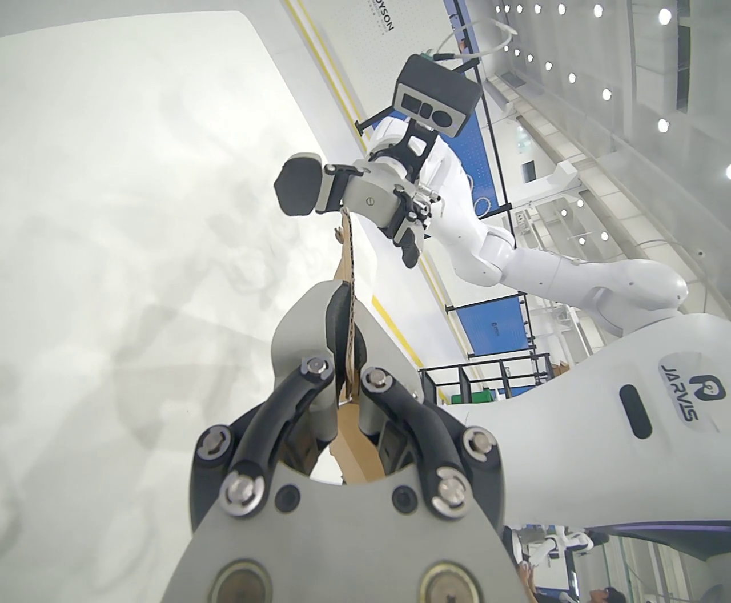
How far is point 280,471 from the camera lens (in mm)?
63

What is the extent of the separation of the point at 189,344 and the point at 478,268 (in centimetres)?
46.7

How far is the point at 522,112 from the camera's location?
16.813 ft

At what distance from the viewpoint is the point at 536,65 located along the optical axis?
483.5 cm

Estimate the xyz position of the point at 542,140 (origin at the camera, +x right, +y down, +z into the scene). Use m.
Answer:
(3.634, -3.108, 4.899)

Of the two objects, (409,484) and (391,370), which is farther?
(391,370)

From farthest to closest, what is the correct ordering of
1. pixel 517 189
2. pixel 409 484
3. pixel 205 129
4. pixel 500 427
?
pixel 517 189 → pixel 500 427 → pixel 205 129 → pixel 409 484

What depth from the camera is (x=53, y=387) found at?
6.57 inches

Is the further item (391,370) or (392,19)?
(392,19)

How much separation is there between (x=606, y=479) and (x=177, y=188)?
2.035 ft

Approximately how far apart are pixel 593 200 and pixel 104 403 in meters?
6.259

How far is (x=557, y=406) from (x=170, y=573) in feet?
1.715

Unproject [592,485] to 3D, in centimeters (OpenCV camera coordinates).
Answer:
(32.3, 23.7, 33.5)

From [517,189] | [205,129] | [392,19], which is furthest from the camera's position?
[517,189]

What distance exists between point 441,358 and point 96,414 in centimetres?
343.4

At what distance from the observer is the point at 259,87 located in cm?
44.8

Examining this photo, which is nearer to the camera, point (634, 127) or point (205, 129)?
point (205, 129)

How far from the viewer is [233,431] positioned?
0.250 feet

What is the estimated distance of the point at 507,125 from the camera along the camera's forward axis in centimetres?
520.3

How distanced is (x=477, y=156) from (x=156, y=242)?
3.003 meters

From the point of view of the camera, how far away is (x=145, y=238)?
0.244m

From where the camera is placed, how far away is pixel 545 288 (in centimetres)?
51.0

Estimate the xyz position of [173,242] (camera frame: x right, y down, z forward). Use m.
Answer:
(-0.175, -0.063, 0.268)
